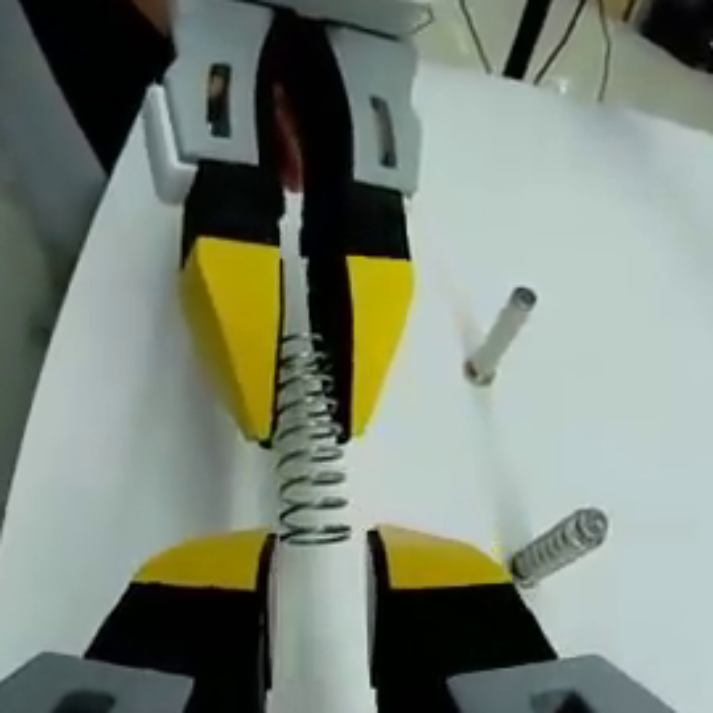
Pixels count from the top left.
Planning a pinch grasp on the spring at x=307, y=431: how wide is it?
1.5 centimeters.
